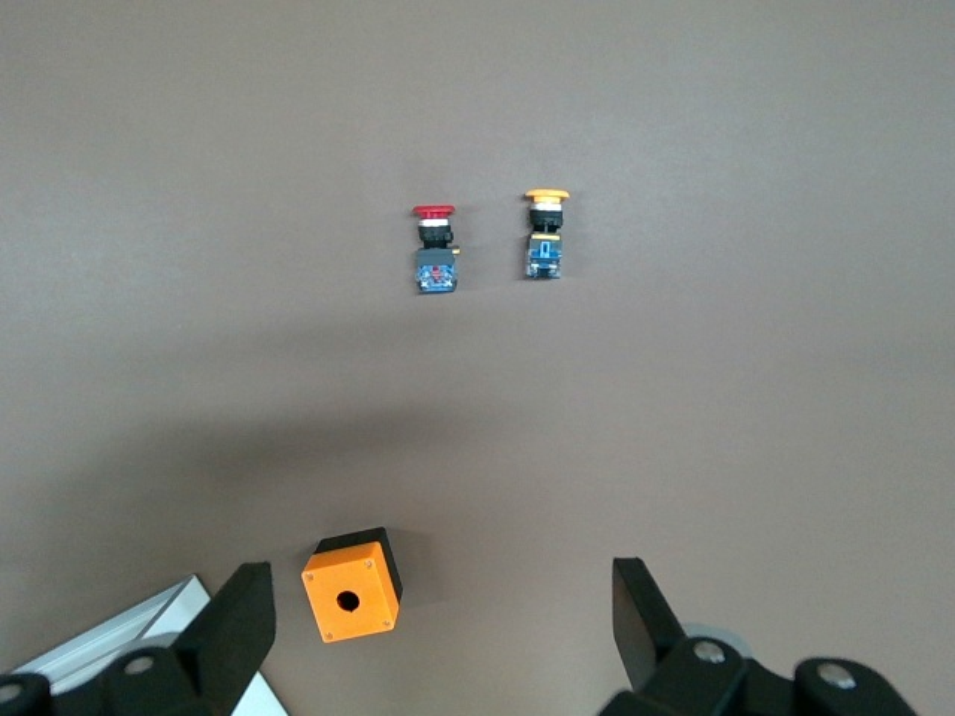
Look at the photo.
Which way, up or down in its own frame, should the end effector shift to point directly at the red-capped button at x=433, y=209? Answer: Up
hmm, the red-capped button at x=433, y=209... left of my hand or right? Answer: Left
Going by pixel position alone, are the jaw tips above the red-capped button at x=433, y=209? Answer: No
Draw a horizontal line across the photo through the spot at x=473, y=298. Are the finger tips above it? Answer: No
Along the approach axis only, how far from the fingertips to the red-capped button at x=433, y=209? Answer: 36.3 cm
